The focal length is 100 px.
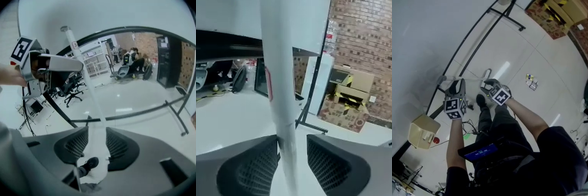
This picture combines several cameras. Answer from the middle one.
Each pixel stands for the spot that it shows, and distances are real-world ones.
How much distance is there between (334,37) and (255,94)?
142.5 cm

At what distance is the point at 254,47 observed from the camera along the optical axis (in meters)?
0.09

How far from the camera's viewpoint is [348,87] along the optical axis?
1.18 metres

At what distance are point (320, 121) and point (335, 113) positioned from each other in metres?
0.22

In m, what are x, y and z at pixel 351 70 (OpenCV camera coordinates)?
(0.679, -0.300, 1.105)

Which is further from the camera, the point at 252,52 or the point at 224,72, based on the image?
the point at 224,72

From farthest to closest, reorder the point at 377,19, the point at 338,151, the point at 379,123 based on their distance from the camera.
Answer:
the point at 379,123
the point at 377,19
the point at 338,151

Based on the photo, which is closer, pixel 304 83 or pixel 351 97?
pixel 351 97

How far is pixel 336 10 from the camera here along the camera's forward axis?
1.14 metres

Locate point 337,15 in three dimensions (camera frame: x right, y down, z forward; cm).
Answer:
(65.1, -117.1, 116.1)

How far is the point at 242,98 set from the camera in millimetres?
1445

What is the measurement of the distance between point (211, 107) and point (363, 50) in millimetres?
2133

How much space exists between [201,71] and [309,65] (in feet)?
5.00

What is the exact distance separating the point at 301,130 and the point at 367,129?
98.3 centimetres

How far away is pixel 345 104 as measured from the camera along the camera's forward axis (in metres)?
1.20

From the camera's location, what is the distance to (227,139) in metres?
0.82

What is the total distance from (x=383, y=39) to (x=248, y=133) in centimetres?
200.9

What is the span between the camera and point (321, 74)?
122.2cm

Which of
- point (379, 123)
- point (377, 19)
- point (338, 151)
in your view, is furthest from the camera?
point (379, 123)

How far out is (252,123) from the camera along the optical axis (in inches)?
42.01

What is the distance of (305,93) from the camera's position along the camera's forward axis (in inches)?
54.52

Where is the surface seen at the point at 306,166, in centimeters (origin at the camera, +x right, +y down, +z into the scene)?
(10.1, 54.0, 77.3)

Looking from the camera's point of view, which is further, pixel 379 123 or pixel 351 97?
pixel 379 123
